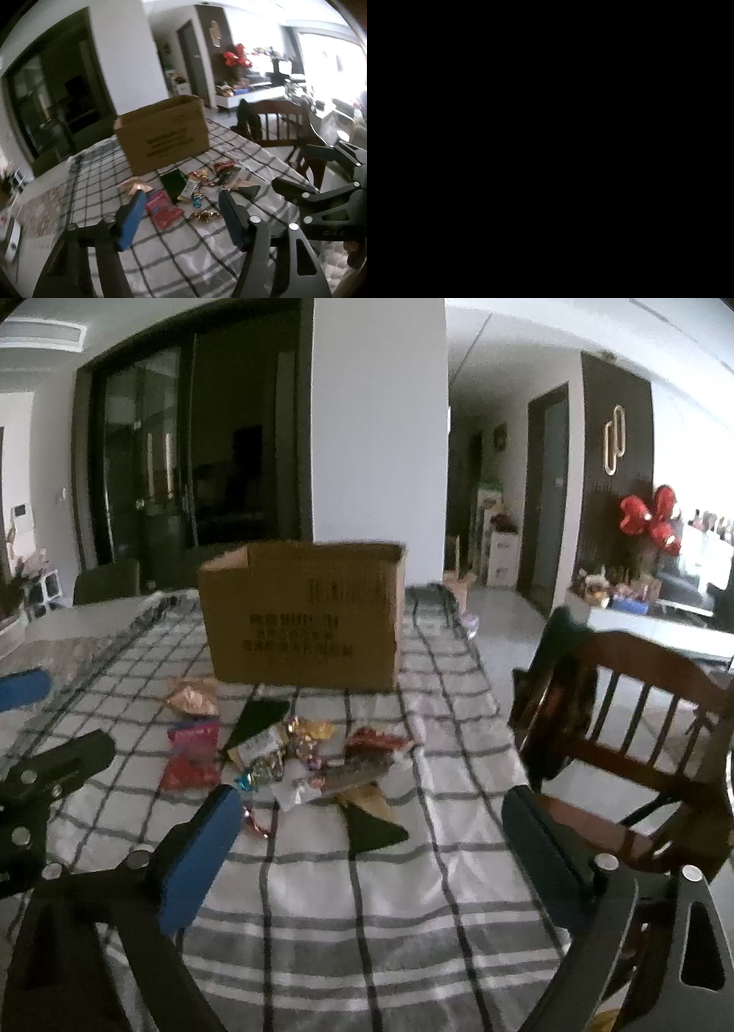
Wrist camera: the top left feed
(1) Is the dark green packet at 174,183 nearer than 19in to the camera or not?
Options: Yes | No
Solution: Yes
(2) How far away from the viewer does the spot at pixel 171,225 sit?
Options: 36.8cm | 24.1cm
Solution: 24.1cm
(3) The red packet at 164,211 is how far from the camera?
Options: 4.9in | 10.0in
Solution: 10.0in
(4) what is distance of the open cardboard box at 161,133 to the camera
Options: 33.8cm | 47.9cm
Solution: 33.8cm
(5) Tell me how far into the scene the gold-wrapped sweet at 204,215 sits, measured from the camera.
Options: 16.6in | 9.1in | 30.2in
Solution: 9.1in
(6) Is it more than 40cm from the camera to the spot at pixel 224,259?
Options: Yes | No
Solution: No
